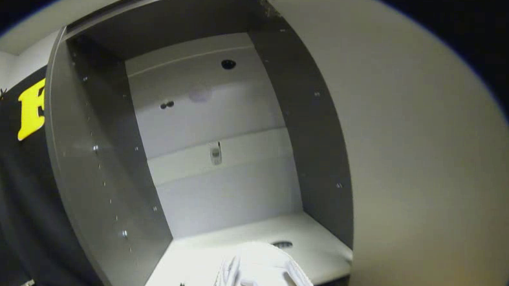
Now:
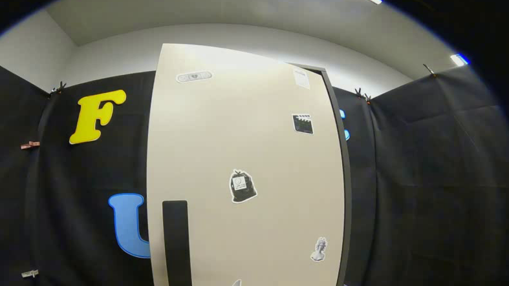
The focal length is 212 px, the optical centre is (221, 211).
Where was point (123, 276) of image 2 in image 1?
hidden
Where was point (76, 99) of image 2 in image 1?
[16, 97]
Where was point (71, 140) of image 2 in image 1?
[19, 136]
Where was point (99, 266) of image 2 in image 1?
[85, 259]
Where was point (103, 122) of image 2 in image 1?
[45, 106]
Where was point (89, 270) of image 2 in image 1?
[77, 266]
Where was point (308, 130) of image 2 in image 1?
moved
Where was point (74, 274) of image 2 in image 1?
[65, 274]
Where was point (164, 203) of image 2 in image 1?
moved
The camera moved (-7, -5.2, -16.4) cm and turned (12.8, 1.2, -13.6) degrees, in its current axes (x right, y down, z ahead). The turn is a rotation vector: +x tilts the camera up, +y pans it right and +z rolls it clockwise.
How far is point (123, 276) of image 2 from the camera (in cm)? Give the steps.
Same point in image 1: hidden, so can't triangulate
Estimated depth: about 82.5 cm
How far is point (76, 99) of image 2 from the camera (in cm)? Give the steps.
Same point in image 1: (16, 97)
Lens distortion: too large to triangulate
Estimated depth: about 76.4 cm
